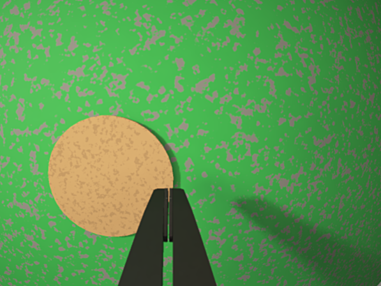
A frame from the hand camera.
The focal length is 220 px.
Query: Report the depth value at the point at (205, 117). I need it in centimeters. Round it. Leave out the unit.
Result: 18
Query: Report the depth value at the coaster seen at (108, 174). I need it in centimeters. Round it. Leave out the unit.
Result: 17
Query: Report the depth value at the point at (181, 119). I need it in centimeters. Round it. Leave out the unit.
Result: 17
